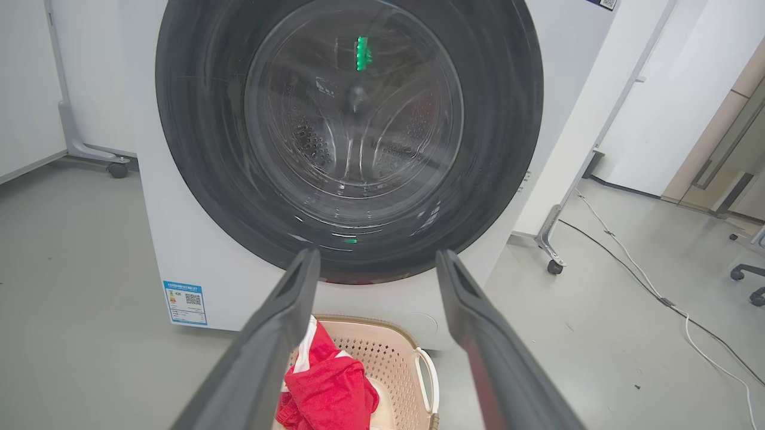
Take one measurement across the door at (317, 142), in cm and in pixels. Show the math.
Actual span ≈ 42.7 cm
Edges: (167, 142), (536, 142)
Span in pixels = 536 − 167 = 369 px
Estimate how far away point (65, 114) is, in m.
0.834
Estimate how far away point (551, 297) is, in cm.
79.6
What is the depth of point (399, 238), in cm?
43.0
